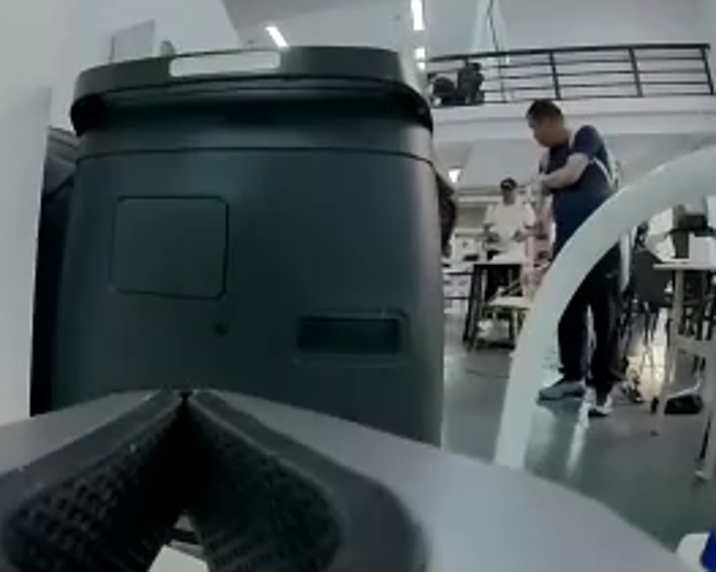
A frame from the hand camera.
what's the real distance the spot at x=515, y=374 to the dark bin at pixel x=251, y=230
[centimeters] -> 33.6 cm
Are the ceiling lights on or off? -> On
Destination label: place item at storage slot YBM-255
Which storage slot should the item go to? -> The item should go to storage slot YBM-255.
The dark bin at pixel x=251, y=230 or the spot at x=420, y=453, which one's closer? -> The spot at x=420, y=453
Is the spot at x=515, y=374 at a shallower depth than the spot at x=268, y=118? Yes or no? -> Yes
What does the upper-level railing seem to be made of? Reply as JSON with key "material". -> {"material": "metal"}
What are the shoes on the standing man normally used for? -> Protecting the feet
